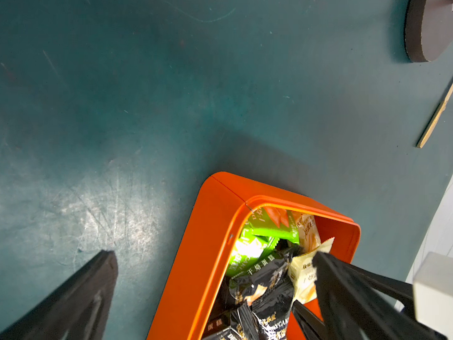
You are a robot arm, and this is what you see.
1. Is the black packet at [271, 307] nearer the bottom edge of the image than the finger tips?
Yes.
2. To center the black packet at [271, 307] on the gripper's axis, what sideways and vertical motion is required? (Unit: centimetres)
Shift 5.1 cm right and 12.2 cm down.
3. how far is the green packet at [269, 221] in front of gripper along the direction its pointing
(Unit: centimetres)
Approximately 7.0 cm.
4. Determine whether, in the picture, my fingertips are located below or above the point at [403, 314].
In the picture, the fingertips are above the point at [403, 314].
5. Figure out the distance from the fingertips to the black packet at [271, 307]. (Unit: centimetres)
My estimate: 14.1 cm.
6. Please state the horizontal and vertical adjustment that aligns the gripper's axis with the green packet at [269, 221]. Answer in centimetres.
You'd move 4.6 cm right and 4.5 cm down.
